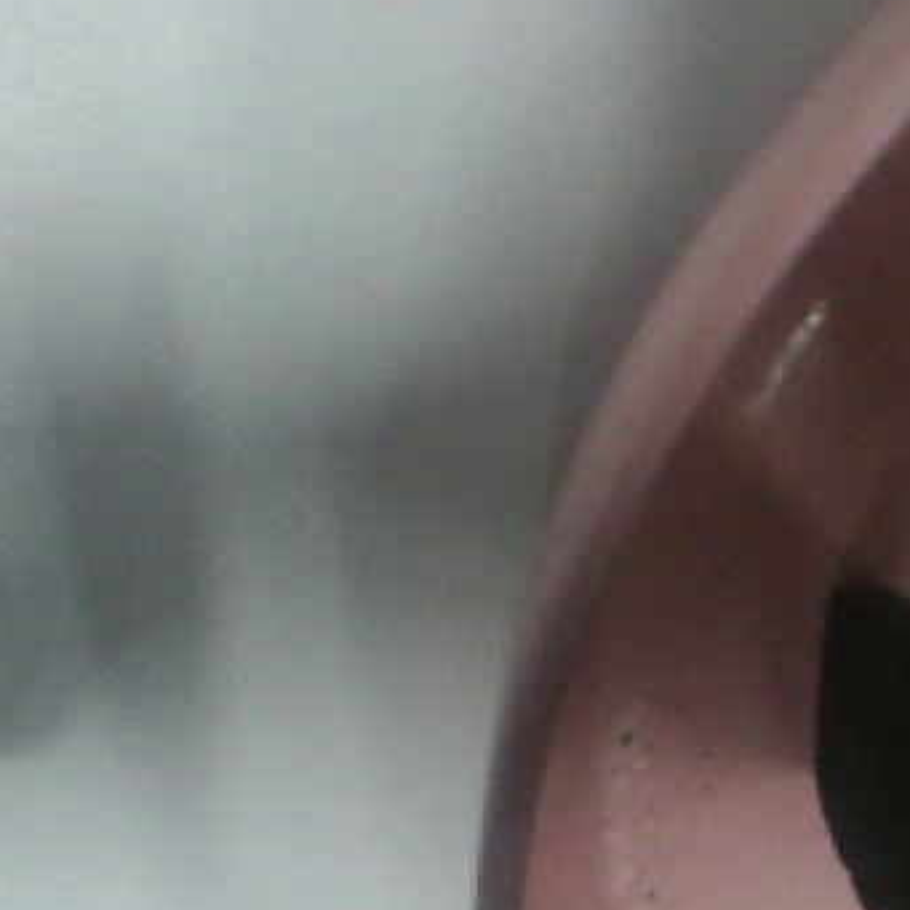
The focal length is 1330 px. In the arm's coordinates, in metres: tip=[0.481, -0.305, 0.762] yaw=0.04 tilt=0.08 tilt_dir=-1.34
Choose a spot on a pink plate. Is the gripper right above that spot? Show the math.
Pink plate: at (593, 516)
Spot straight below the gripper: (377, 661)
Error right in the image ≈ 0.018 m
Error up in the image ≈ 0.019 m
Image right, in the arm's axes = (cos(yaw), sin(yaw)) = (cos(0.04), sin(0.04)) = (0.999, 0.040)
Image up, in the arm's axes = (-sin(yaw), cos(yaw)) = (-0.040, 0.999)
Move = error right * image right + error up * image up = 0.018 * (0.999, 0.040) + 0.019 * (-0.040, 0.999) = (0.017, 0.020) m
Target = tip + move = (0.481, -0.305) + (0.017, 0.020) = (0.498, -0.285) m
Distance to move = sqrt(0.017^2 + 0.020^2) = 0.026 m
Lined up (within 0.02 m)? 0.026 >= 0.02, so no
